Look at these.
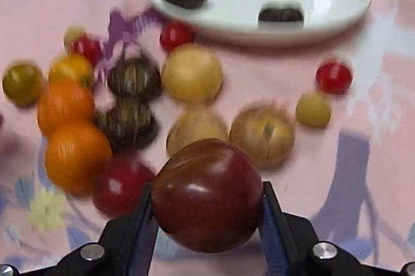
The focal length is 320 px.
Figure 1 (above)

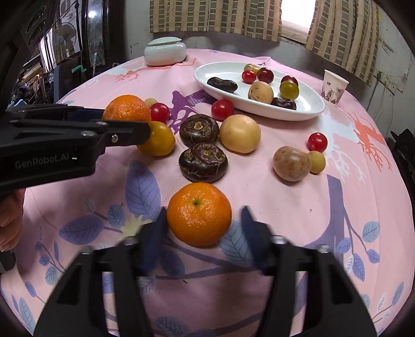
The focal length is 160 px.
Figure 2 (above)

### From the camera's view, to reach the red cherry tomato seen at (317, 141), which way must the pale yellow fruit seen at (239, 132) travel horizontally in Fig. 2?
right

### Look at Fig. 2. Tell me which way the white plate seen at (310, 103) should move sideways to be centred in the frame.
left

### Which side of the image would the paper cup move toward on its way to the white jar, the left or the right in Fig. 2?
left

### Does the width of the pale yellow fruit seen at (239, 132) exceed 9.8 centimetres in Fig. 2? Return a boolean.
False

